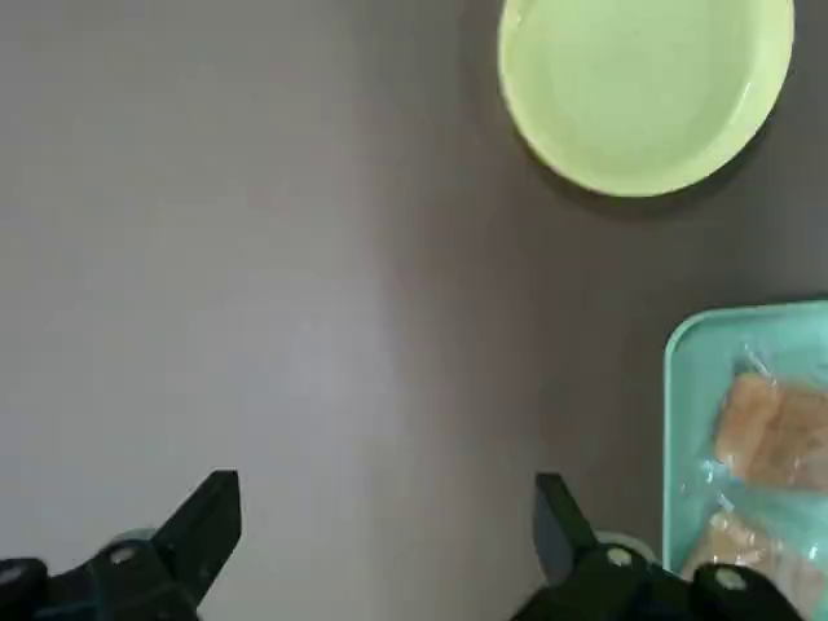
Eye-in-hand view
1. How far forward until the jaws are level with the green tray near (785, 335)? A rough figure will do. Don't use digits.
nine inches
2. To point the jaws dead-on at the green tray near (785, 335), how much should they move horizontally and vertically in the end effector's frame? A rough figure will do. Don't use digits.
right by eleven inches / up by zero inches
